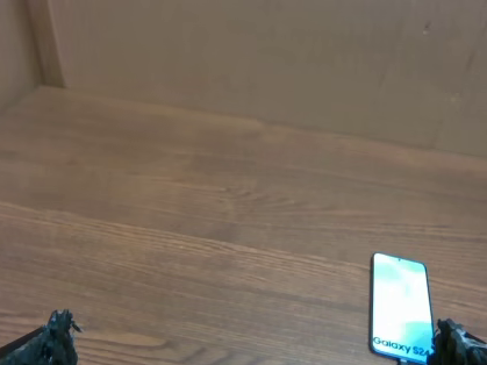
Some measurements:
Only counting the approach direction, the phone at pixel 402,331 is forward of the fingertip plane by 269 mm.
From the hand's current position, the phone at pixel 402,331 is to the right.
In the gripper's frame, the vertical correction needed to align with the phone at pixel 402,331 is 257 mm down.
